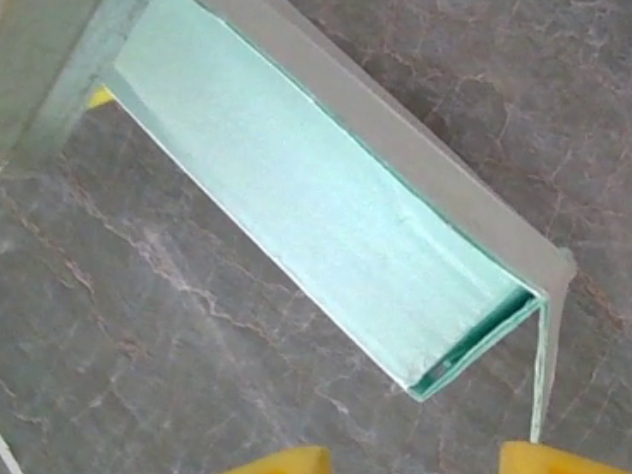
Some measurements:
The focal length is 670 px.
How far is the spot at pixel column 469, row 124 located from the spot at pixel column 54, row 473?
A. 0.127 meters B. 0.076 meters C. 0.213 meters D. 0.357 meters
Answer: C
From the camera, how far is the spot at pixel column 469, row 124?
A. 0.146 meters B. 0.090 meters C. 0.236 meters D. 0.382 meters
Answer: C
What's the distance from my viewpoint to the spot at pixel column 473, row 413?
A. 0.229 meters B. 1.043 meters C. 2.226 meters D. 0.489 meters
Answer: A
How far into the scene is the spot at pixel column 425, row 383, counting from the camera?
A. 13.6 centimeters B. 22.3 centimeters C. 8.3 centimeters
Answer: A
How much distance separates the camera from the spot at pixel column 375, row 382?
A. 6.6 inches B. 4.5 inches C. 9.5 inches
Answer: C
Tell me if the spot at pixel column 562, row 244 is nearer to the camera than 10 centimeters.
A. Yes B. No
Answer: B
